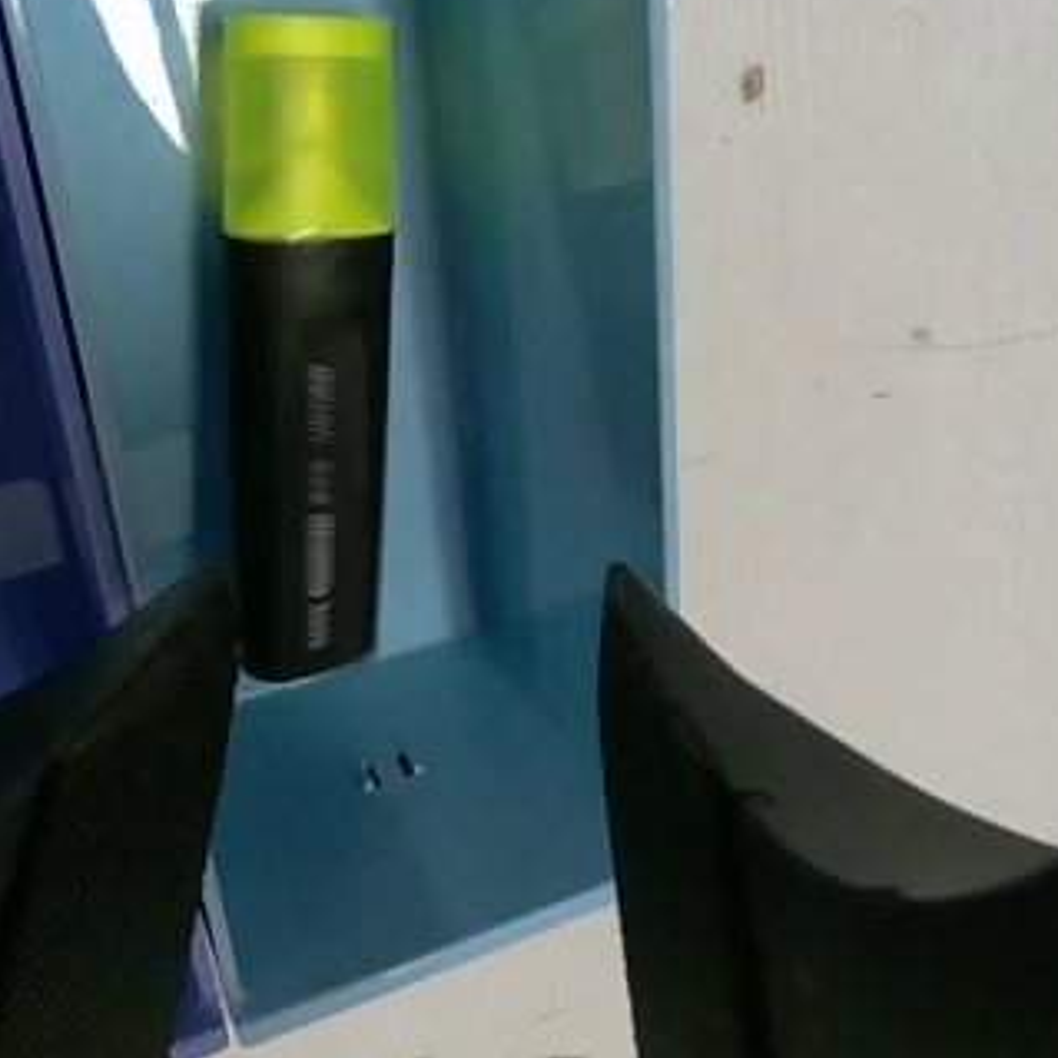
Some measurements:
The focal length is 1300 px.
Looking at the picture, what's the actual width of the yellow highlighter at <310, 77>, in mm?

25 millimeters

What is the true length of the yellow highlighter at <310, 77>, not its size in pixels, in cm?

10.8 centimeters

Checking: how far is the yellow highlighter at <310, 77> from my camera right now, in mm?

191 millimeters

